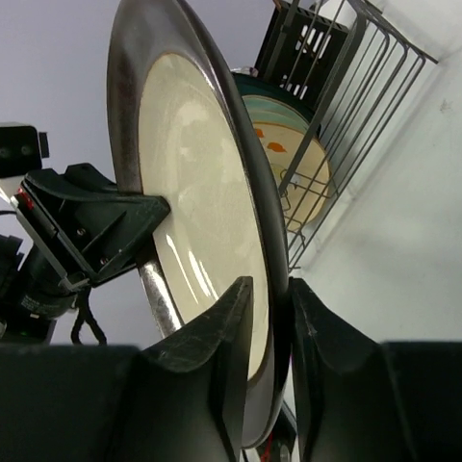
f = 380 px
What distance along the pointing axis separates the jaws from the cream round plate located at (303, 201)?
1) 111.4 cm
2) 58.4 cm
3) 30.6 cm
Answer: 3)
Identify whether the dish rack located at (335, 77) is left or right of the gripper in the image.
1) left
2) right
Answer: 2)
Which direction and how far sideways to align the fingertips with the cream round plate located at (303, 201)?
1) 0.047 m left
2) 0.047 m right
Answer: 2)
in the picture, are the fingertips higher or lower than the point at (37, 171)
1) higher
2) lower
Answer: 2)
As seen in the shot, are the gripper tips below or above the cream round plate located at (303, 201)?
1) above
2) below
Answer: 2)
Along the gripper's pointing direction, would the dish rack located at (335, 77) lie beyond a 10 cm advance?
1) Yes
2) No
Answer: 1)
